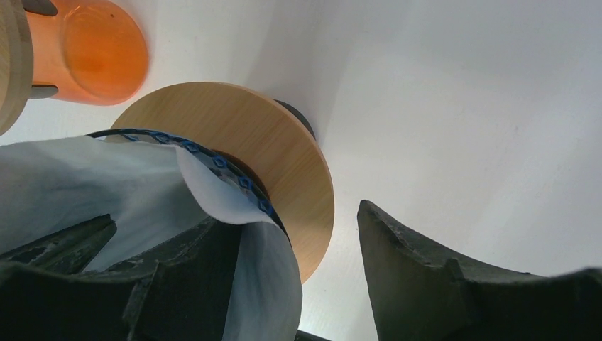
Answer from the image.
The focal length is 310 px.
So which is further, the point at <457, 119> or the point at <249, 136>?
point at <457, 119>
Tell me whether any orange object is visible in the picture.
Yes, there is.
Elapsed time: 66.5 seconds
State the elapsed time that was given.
The elapsed time given is 66.5 seconds.
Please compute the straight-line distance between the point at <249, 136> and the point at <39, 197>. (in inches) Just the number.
3.1
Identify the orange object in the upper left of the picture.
A translucent orange cup or container
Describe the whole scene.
A white paper or cloth-like sheet sits in the lower left, over a round wooden ring with a dark patterned rim, on a plain white surface. An orange translucent cup-like object and part of another wooden piece are in the upper left. Dark gripper fingers reach in from the bottom edge.
